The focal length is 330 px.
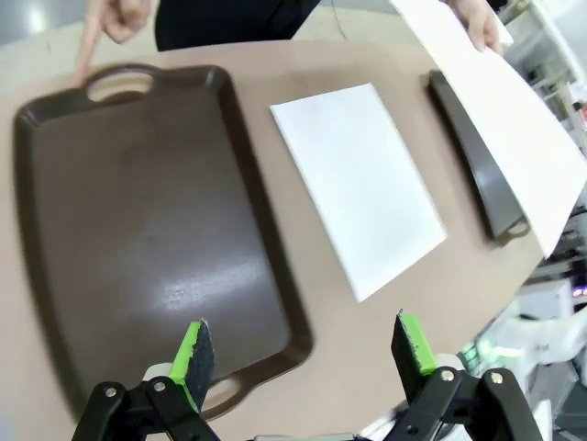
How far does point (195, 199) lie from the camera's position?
0.372m

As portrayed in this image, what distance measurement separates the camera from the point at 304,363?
39.6 centimetres

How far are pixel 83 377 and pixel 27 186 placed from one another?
22.1cm

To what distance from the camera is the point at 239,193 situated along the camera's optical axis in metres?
0.396

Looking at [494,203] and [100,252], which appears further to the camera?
[494,203]

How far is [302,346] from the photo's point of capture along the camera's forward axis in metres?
0.378

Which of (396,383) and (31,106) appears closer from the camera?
(31,106)

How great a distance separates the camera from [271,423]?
0.362 metres

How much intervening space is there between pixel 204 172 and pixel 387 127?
1.073 feet

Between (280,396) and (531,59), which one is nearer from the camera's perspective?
(280,396)

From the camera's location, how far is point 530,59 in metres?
3.311

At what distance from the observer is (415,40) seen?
224.8 centimetres

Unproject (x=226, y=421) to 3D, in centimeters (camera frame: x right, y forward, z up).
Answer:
(-8.5, 33.8, -21.9)

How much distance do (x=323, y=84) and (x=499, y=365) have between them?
83.8 cm

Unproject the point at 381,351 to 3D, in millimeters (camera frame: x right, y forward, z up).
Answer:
(120, 451, -171)

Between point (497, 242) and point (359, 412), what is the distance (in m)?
0.446

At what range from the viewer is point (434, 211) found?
1.803ft

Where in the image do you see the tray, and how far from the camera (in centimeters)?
[138, 230], 33.7 centimeters
